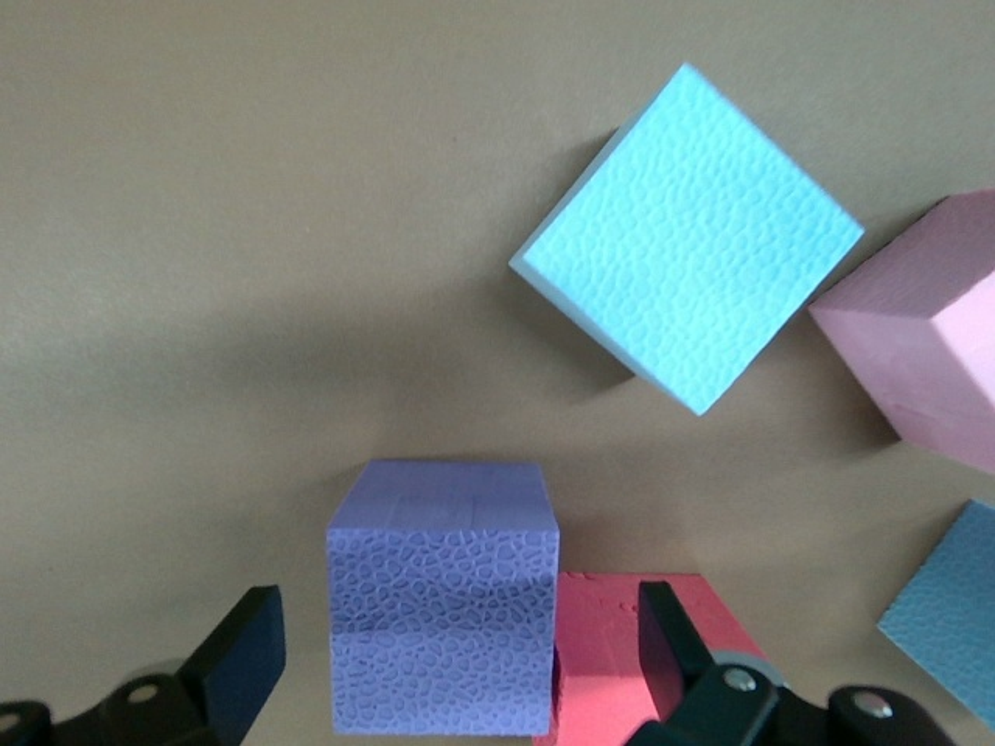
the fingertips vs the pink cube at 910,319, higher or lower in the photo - lower
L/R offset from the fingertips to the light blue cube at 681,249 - 5 centimetres right
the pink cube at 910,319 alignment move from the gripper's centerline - 12 centimetres right, 7 centimetres up
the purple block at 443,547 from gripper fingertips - 2 centimetres
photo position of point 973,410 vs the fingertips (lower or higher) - higher
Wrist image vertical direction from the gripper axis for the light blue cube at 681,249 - up
